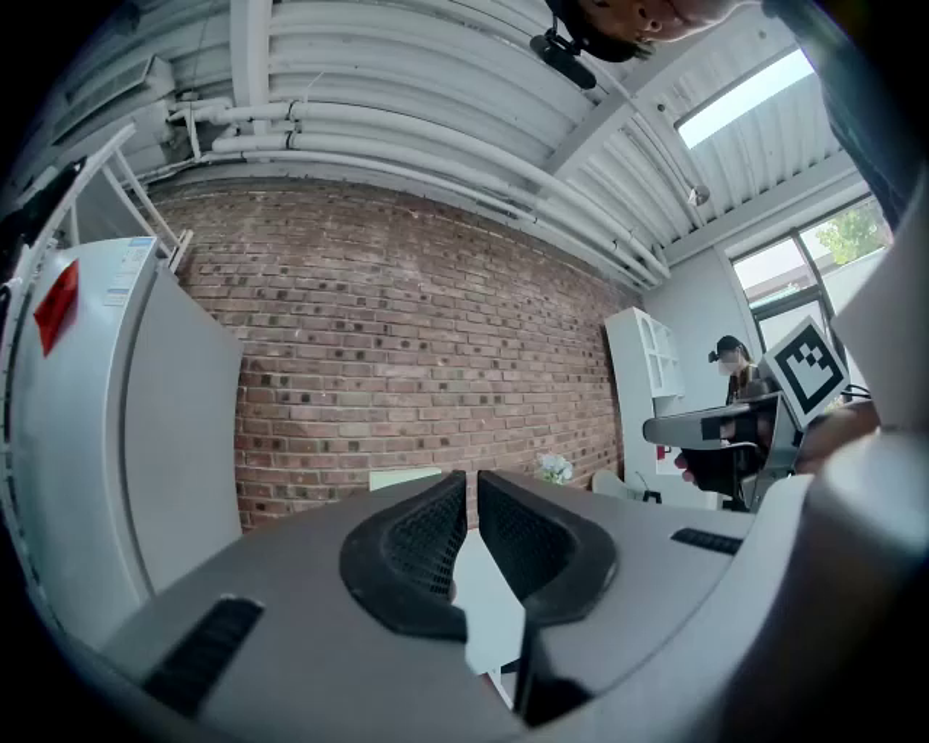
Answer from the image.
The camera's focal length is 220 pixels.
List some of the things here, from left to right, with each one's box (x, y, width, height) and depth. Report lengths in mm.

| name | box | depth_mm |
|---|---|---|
| white flower bouquet | [539, 453, 34, 32] | 844 |
| white chair | [592, 470, 51, 31] | 1193 |
| white shelf cabinet | [626, 308, 58, 90] | 1531 |

